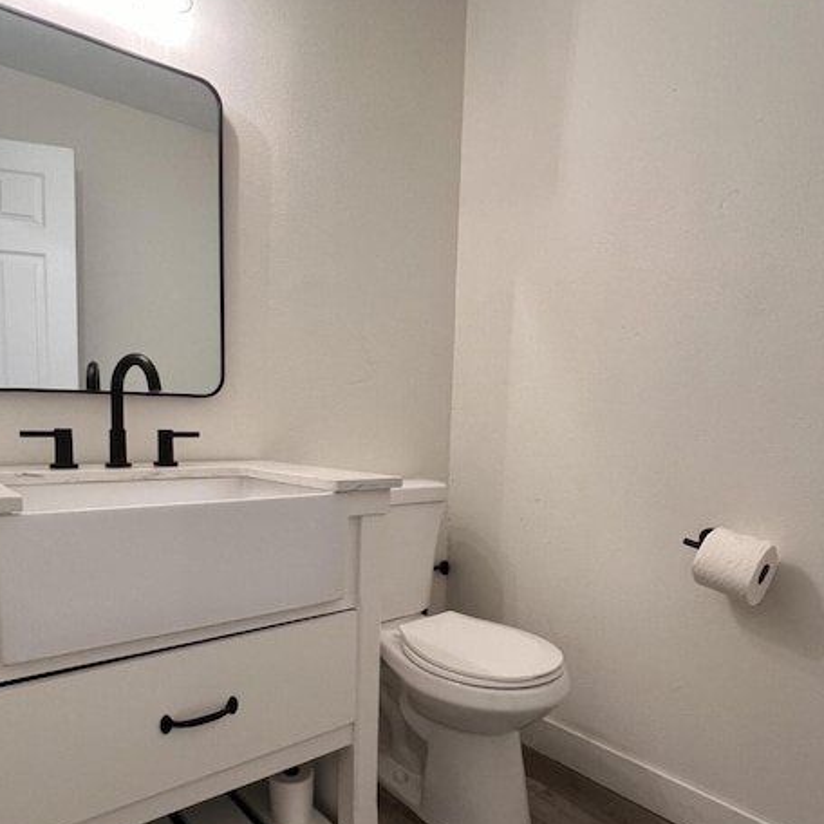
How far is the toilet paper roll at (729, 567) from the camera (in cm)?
131.3
